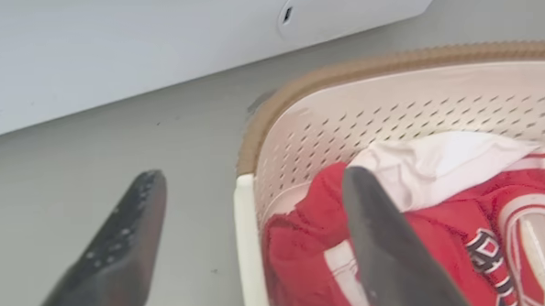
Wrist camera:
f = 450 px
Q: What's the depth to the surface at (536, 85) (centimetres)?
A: 32.4
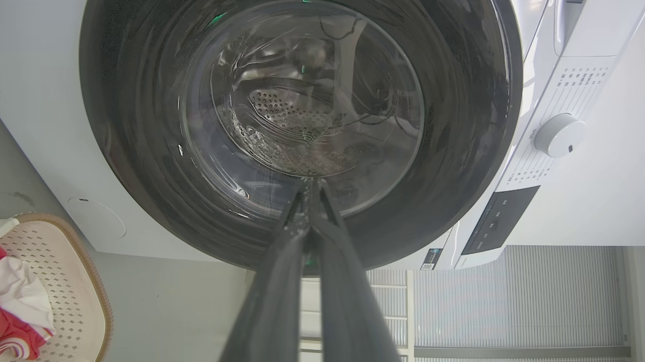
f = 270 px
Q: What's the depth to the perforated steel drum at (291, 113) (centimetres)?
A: 37.4
